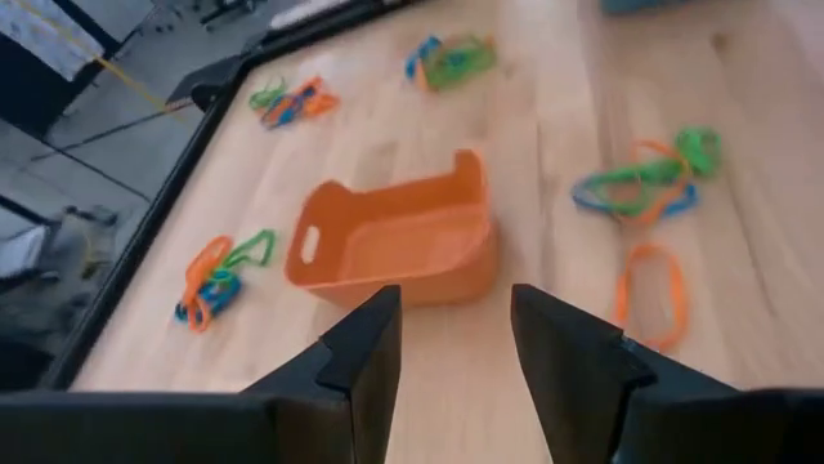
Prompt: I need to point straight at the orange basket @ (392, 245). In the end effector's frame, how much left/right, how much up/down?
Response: 3.1 cm to the left, then 7.3 cm down

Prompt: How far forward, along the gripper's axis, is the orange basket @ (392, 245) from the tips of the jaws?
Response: 23.4 cm

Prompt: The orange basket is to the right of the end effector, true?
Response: No

